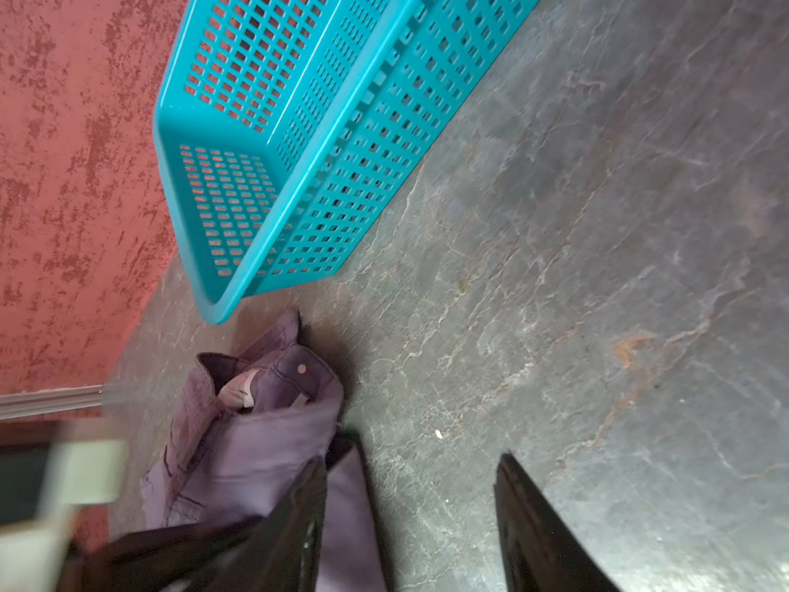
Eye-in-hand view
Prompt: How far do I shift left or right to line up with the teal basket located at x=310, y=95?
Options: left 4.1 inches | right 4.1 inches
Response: left 4.1 inches

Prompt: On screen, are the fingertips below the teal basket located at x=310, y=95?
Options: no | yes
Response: yes

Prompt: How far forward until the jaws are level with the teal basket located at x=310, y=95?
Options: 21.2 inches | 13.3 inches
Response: 13.3 inches

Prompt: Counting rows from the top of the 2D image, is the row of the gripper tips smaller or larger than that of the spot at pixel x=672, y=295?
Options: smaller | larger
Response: larger

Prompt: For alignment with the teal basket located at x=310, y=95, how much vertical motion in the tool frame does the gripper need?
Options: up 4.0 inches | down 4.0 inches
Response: up 4.0 inches

